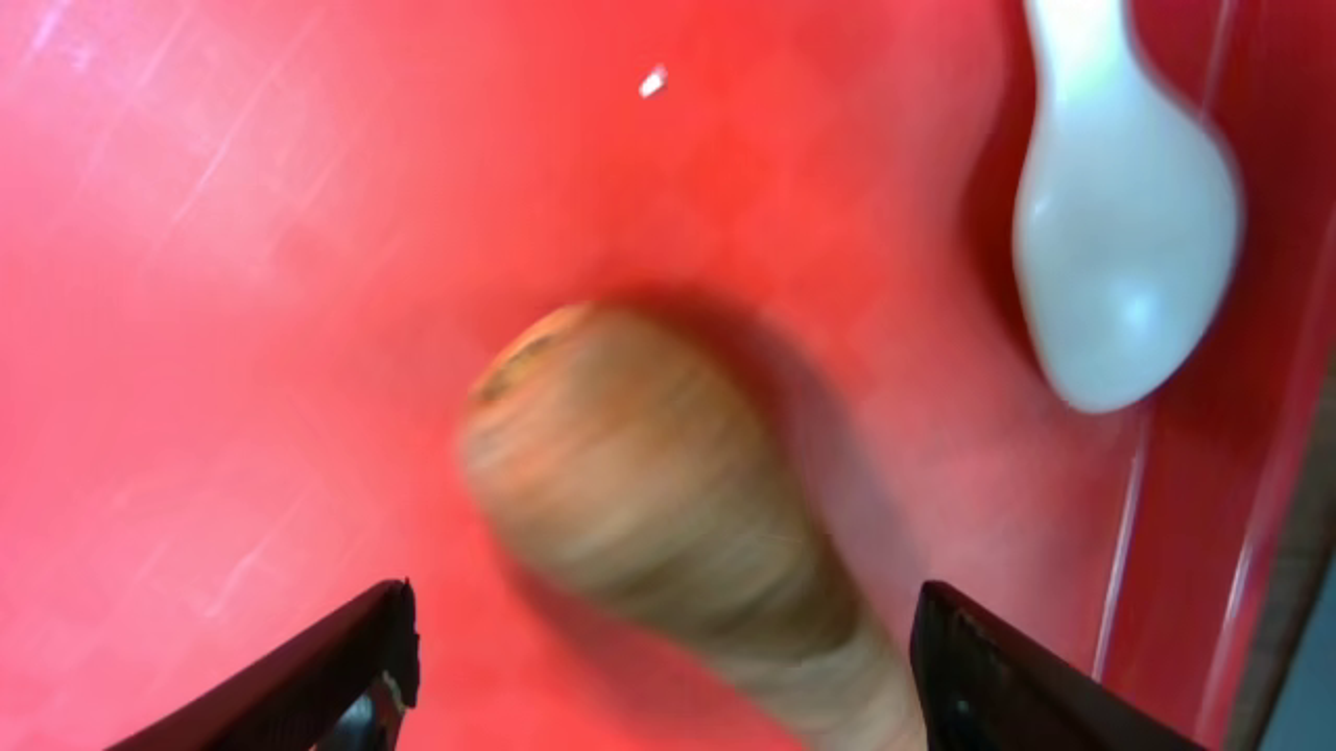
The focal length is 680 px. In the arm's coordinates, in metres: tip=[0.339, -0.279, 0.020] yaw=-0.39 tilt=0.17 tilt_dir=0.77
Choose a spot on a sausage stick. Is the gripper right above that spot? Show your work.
Sausage stick: pixel (669, 545)
Spot straight below the gripper: (657, 556)
Error right in the image ~ 0.002 m
Error up in the image ~ 0.002 m
Image right, in the arm's axes = (cos(yaw), sin(yaw)) = (cos(-0.39), sin(-0.39)) = (0.925, -0.380)
Image up, in the arm's axes = (-sin(yaw), cos(yaw)) = (0.380, 0.925)
Move = error right * image right + error up * image up = 0.002 * (0.925, -0.380) + 0.002 * (0.380, 0.925) = (0.003, 0.001) m
New position = tip + move = (0.339, -0.279) + (0.003, 0.001) = (0.342, -0.278) m
Distance to move = sqrt(0.003**2 + 0.001**2) = 0.003 m
Lined up (within 0.02 m)? 0.003 < 0.02, so yes
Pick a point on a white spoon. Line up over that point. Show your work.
White spoon: pixel (1126, 230)
Spot straight below the gripper: (657, 556)
Error right in the image ~ 0.070 m
Error up in the image ~ 0.053 m
Image right, in the arm's axes = (cos(yaw), sin(yaw)) = (cos(-0.39), sin(-0.39)) = (0.925, -0.380)
Image up, in the arm's axes = (-sin(yaw), cos(yaw)) = (0.380, 0.925)
Move = error right * image right + error up * image up = 0.070 * (0.925, -0.380) + 0.053 * (0.380, 0.925) = (0.085, 0.022) m
New position = tip + move = (0.339, -0.279) + (0.085, 0.022) = (0.424, -0.257) m
Distance to move = sqrt(0.085**2 + 0.022**2) = 0.088 m
Lined up before the move (within 0.02 m)? 0.088 >= 0.02, so no
